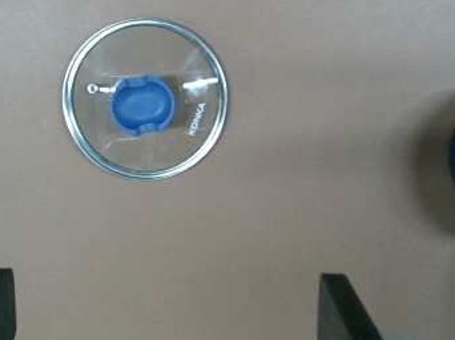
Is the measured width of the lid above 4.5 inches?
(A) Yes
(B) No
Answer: (A) Yes
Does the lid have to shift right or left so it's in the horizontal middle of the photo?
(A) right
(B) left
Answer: (A) right
